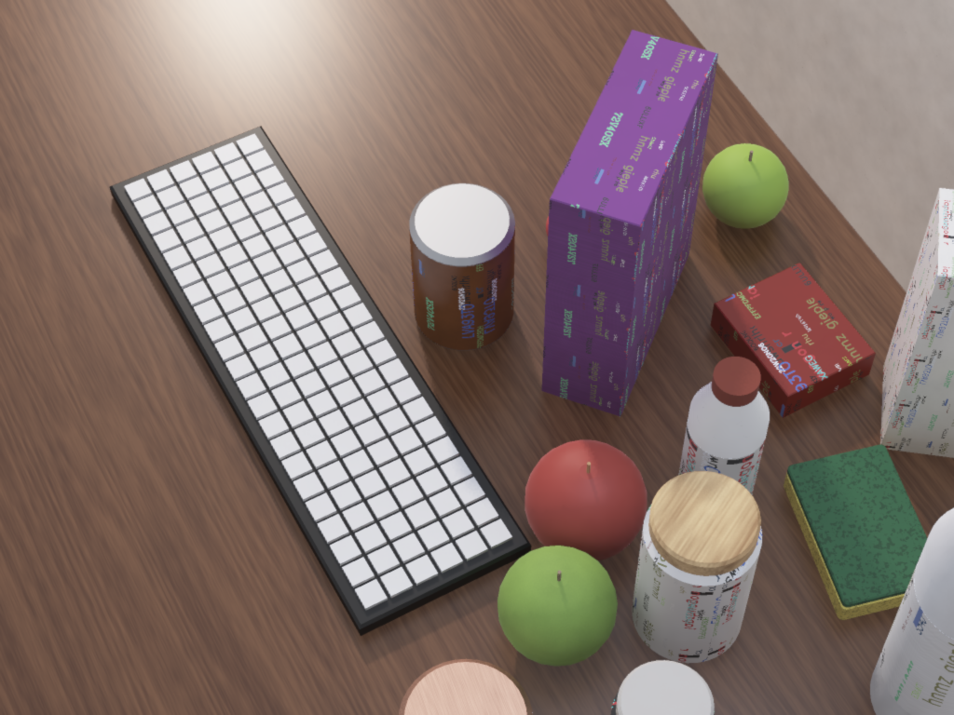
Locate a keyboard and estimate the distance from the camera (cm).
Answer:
[319, 381], 130.0 cm

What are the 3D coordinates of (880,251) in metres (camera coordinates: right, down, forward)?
(0.451, -0.118, 2.029)

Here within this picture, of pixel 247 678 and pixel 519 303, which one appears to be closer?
pixel 247 678

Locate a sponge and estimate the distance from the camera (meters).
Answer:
[857,528], 1.219 meters

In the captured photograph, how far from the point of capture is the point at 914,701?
111.4 centimetres

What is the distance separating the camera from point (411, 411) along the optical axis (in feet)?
4.217

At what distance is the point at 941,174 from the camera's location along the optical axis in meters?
1.851

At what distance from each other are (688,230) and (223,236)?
35.0 centimetres

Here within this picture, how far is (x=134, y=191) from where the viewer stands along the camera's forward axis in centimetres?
140.2

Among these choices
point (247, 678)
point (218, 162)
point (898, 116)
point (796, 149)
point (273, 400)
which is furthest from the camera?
point (796, 149)

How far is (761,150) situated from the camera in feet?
4.493

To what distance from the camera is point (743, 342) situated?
130.5 centimetres

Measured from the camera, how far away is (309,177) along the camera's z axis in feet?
4.696

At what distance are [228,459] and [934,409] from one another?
1.610 ft

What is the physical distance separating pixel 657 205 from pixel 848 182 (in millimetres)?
932

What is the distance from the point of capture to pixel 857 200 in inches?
79.96

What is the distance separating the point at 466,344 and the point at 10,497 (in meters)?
0.340

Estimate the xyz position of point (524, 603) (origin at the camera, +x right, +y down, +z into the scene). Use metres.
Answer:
(0.030, 0.156, 1.146)

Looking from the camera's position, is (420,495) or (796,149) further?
(796,149)
